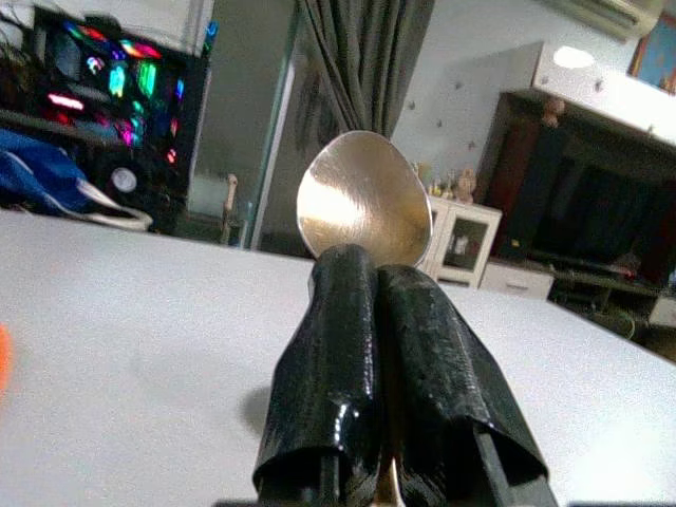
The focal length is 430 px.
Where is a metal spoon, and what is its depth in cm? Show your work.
Pixel: (362, 195)
Opposite edges: (298, 189), (429, 204)
Size in pixels = √((429 - 298)² + (204 - 189)²) = 132 px
Actual size ≈ 4.1 cm
Distance = focal length · actual size / size in pixels = 430 · 4.1 / 132 = 13.4 cm
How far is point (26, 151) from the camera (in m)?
0.809
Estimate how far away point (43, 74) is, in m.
1.123
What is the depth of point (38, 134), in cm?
94.6
